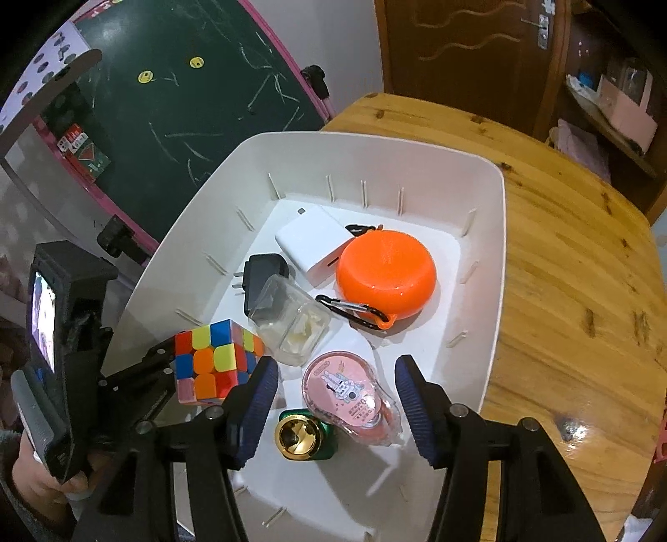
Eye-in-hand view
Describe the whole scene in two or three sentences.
A white plastic bin holding a handful of small items sits on a glossy wooden table, with black gripper jaws reaching over it. A hand at the lower left is beside a black device with a lit screen. Behind the table are a pink-framed chalkboard, a brown door and some corner shelving.
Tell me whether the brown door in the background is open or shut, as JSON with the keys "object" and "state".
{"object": "brown door", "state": "shut"}
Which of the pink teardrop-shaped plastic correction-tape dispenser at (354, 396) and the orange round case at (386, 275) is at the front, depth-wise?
pink teardrop-shaped plastic correction-tape dispenser
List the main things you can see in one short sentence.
I can see a white bin, an orange round case with a carabiner, a white charger block, a black plug adapter, a colourful puzzle cube, a clear plastic container, a pink tape dispenser, a green and gold object, a wooden table, a chalkboard and a door.
